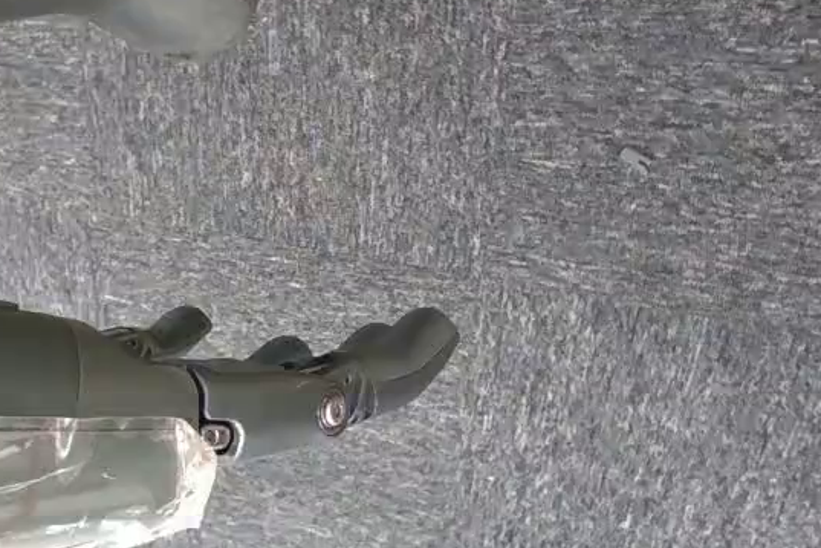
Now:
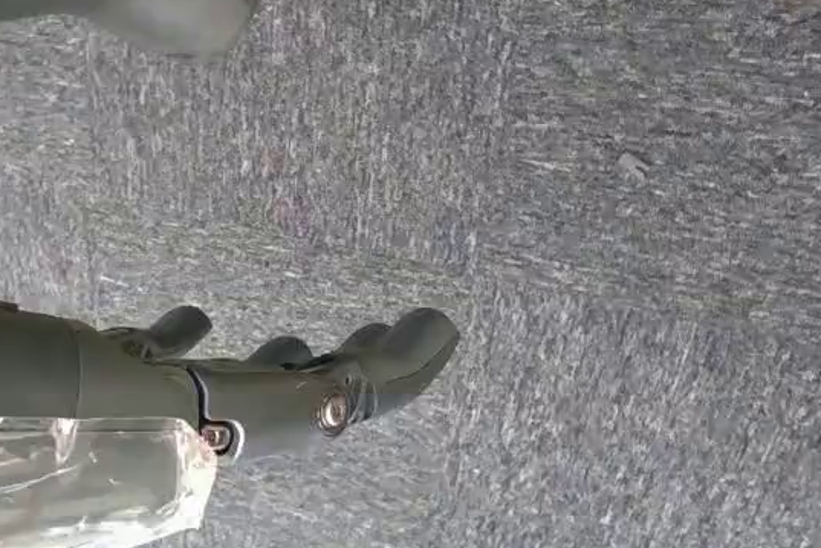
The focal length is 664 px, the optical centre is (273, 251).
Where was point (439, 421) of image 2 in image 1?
[451, 429]
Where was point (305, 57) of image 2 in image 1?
[301, 66]
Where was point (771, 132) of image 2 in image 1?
[772, 120]
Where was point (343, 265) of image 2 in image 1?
[347, 273]
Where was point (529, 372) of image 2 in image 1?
[540, 375]
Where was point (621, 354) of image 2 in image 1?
[632, 352]
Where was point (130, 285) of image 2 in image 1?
[135, 302]
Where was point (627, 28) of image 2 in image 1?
[622, 22]
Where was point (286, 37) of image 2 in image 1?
[282, 47]
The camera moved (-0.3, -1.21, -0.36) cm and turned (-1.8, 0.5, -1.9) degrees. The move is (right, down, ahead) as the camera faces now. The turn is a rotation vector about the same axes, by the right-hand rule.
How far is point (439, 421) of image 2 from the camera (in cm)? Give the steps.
Match in image 1: (451, 429)
Lens distortion: small
With the camera's turn undone = (451, 429) rotated by (1.8, -0.5, 1.9) degrees = (438, 412)
Parallax in y = 412 − 421 = -9 px, too small to triangulate
Estimated depth ≈ 77.1 cm
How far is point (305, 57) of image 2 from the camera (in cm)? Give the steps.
Match in image 1: (301, 66)
Lens distortion: small
With the camera's turn undone = (301, 66) rotated by (1.8, -0.5, 1.9) degrees = (302, 44)
Parallax in y = 44 − 57 = -13 px
Pixels from centre = 44 − 251 = -207 px
Depth = (focal length × move down − pixels from centre × move ahead) ÷ parallax = (664 × (-1.21) − (-207) × (-0.36)) ÷ (-13) = (-803.44 − 74.52) ÷ (-13) = -877.96 ÷ (-13) = 67.5 cm
